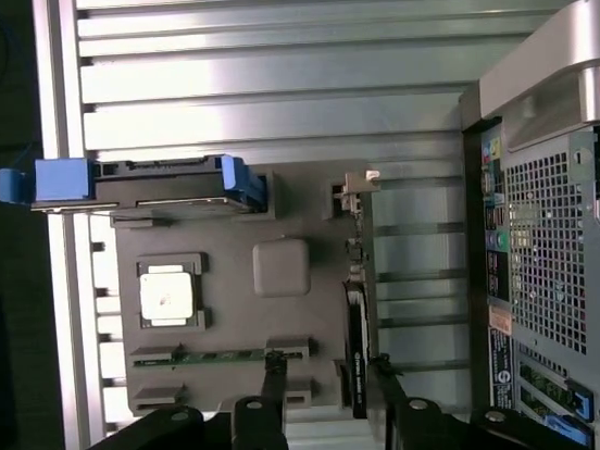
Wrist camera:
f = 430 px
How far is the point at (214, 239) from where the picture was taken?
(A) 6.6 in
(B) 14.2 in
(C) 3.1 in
(B) 14.2 in

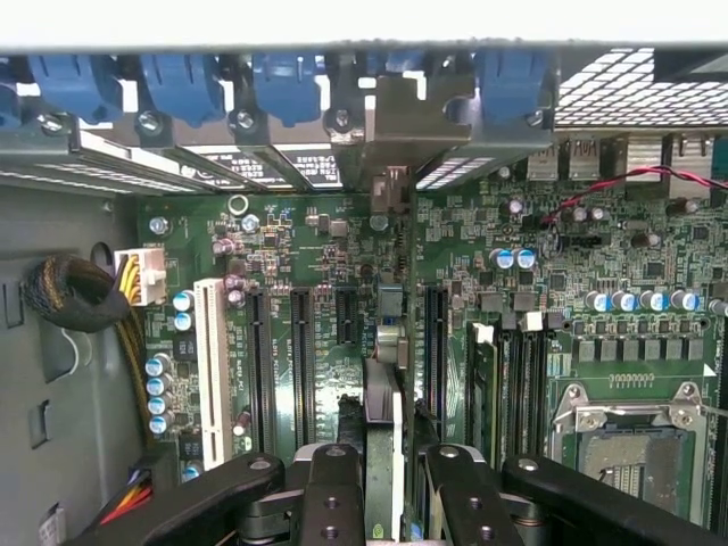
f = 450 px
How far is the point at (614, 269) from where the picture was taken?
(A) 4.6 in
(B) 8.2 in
(B) 8.2 in

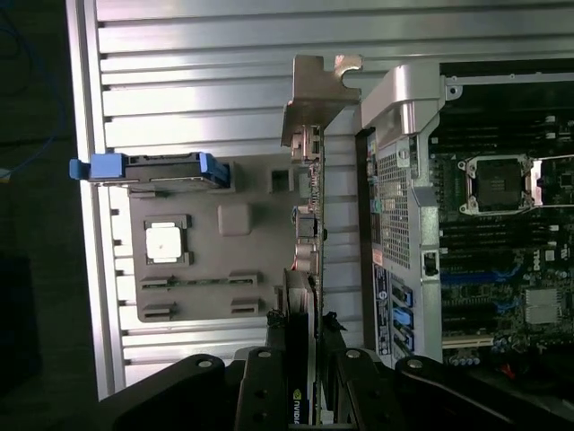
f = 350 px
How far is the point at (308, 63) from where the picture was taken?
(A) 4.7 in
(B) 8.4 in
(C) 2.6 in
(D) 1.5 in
(A) 4.7 in

